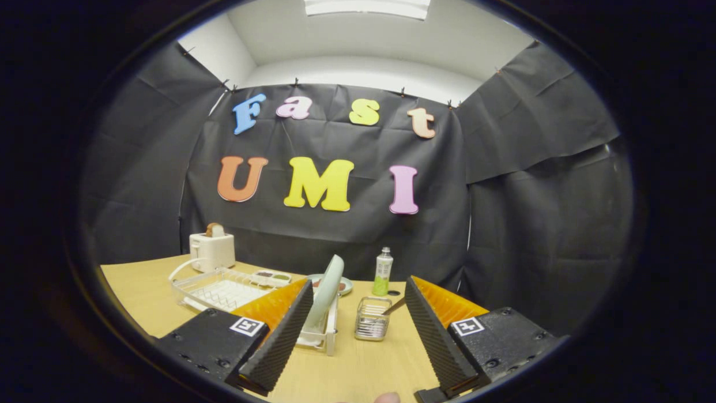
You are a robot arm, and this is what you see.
Can you measure the white toaster seen at (211, 249) to the green bottle seen at (382, 271)? Report lengths in cm. Tell me briefly. Answer: Just about 65.4 cm.
distance from camera to the white toaster seen at (211, 249)? Report lengths in cm. Tell me briefly. Answer: 51.3 cm, roughly.
How far do you reckon the point at (339, 94) is from the point at (337, 110)? Report lengths in cm. Tell me briefly. Answer: approx 19.7 cm
